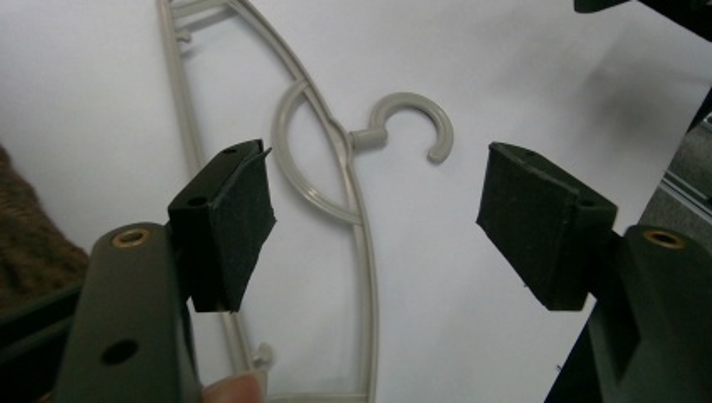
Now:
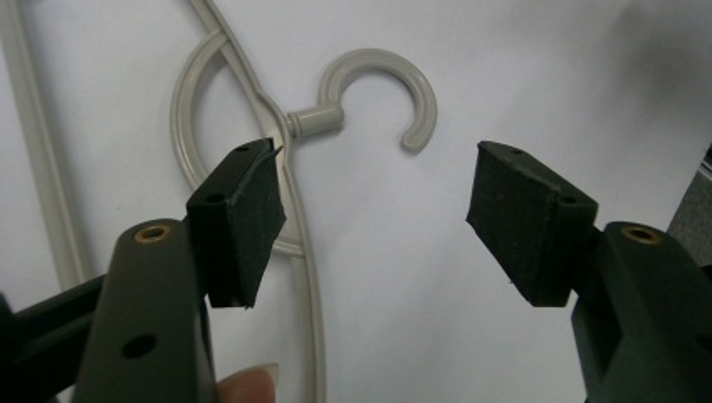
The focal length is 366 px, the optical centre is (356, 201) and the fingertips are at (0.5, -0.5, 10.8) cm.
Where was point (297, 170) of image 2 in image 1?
[356, 171]
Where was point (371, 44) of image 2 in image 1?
[406, 89]
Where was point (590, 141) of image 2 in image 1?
[572, 162]
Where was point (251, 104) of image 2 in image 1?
[324, 127]
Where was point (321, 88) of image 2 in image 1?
[371, 116]
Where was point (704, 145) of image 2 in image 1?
[663, 166]
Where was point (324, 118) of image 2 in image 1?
[374, 136]
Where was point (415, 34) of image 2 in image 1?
[436, 83]
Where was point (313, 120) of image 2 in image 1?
[366, 136]
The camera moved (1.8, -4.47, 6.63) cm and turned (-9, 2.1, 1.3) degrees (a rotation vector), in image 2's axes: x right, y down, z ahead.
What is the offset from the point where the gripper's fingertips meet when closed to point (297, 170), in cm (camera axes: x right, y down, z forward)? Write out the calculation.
Match in image 1: (356, 171)
Lens distortion: small
Corrected for the turn = (356, 171) rotated by (9, -2.1, -1.3) degrees = (341, 112)
Shift in y = 112 - 170 = -58 px
Pixels from centre = 112 - 201 = -89 px
Depth = (focal length · move down - pixels from centre · move ahead) / shift = (366 · (-4.47) - (-89) · 6.63) / (-58) = (-1636.02 - (-590.07)) / (-58) = -1045.95 / (-58) = 18.0 cm
Right of the camera = (x - centre x) · depth / focal length = (297 - 356) · 18.0 / 366 = -2.9 cm
Down from the camera = (y - centre y) · depth / focal length = (170 - 201) · 18.0 / 366 = -1.5 cm
Offset = (right, down, depth) - fingertips = (-2.9, -1.5, 18.0) - (0.5, -0.5, 10.8) = (-3.4, -1.0, 7.2) cm
Between the fingers? no
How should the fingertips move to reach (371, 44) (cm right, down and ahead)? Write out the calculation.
Match in image 1: (406, 89)
Lens distortion: small
Corrected for the turn = (406, 89) rotated by (9, -2.1, -1.3) degrees = (392, 22)
Shift in y = 22 - 44 = -22 px
Pixels from centre = 22 - 201 = -179 px
Depth = (focal length · move down - pixels from centre · move ahead) / shift = (366 · (-4.47) - (-179) · 6.63) / (-22) = (-1636.02 - (-1186.77)) / (-22) = -449.25 / (-22) = 20.4 cm
Right of the camera = (x - centre x) · depth / focal length = (371 - 356) · 20.4 / 366 = 0.8 cm
Down from the camera = (y - centre y) · depth / focal length = (44 - 201) · 20.4 / 366 = -8.8 cm
Offset = (right, down, depth) - fingertips = (0.8, -8.8, 20.4) - (0.5, -0.5, 10.8) = (0.3, -8.3, 9.6) cm
Between the fingers? no
